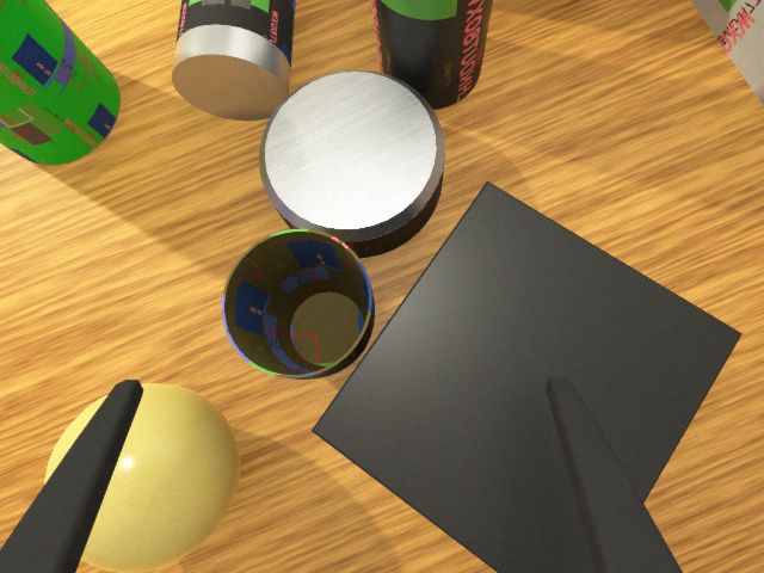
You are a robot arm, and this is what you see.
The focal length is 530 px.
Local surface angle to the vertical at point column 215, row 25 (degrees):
88
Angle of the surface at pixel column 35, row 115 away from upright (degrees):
0
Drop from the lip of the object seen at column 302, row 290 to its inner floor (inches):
2.5
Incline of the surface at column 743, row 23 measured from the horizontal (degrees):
90
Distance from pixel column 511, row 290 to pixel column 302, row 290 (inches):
4.3
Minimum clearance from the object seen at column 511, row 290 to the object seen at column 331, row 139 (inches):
0.9
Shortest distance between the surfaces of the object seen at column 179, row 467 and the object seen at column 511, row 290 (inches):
1.6
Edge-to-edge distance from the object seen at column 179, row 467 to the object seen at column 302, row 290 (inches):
1.1
